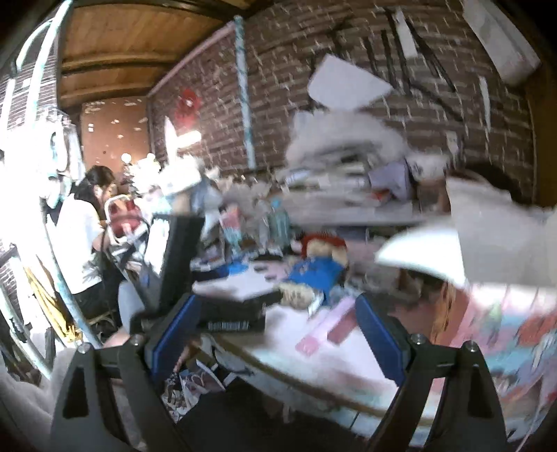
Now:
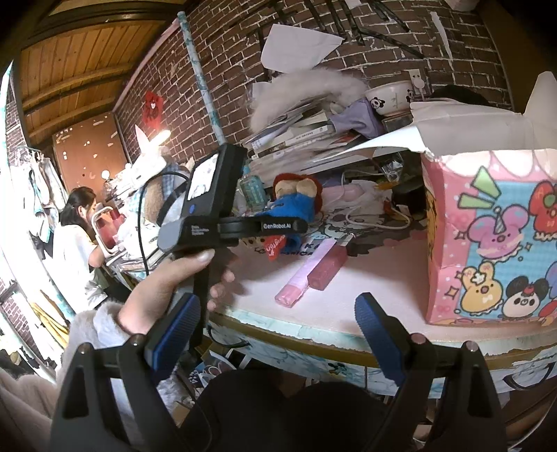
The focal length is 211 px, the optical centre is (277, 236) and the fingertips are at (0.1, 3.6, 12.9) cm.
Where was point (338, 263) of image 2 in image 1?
[355, 323]
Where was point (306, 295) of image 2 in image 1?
[324, 348]
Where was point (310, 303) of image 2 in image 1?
[326, 356]
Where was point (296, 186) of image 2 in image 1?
[331, 252]
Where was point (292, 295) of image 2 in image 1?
[311, 347]
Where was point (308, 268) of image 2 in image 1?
[328, 324]
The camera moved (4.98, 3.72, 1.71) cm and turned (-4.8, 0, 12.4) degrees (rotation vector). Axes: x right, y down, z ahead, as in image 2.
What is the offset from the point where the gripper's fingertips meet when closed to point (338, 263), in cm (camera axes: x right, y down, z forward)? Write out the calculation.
Match in image 1: (355, 323)
Lens distortion: too large to triangulate
Depth by eye ≈ 22.8 cm
Right of the camera ≈ 6.8 cm
Down from the camera ≈ 3.0 cm
From the fingertips = (right, down, depth) − fingertips = (6.8, 3.0, 22.8) − (0.1, 3.6, 12.9) = (6.7, -0.6, 9.9) cm
Between the fingers? no
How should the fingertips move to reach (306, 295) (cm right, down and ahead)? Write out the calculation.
Match in image 1: (324, 348)
Lens distortion: too large to triangulate
Depth by eye ≈ 21.4 cm
Right of the camera ≈ 3.1 cm
Down from the camera ≈ 6.2 cm
From the fingertips = (right, down, depth) − fingertips = (3.1, 6.2, 21.4) − (0.1, 3.6, 12.9) = (3.0, 2.6, 8.5) cm
Between the fingers? no
